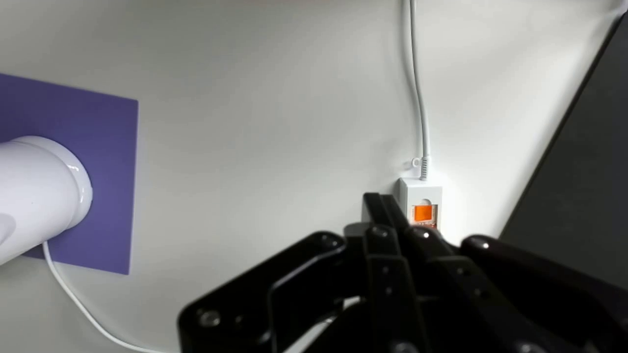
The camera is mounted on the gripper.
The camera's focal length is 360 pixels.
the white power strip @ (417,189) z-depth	45.5 cm.
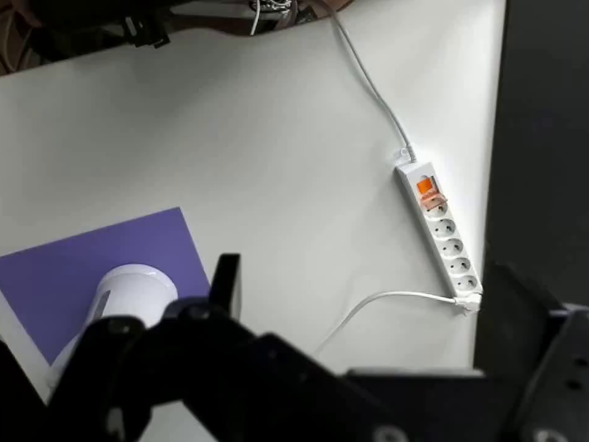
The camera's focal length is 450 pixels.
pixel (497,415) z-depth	8.5 cm.
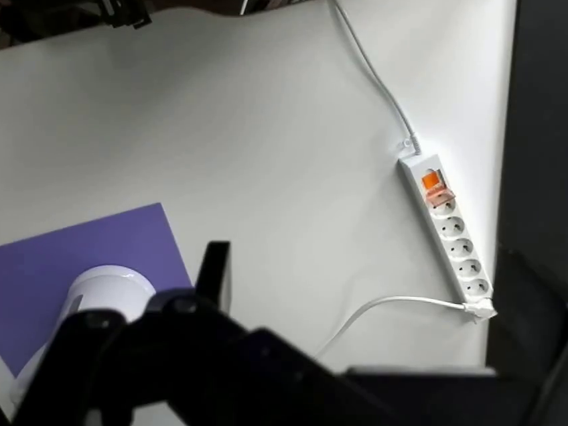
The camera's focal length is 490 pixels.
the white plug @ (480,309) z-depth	85.3 cm.
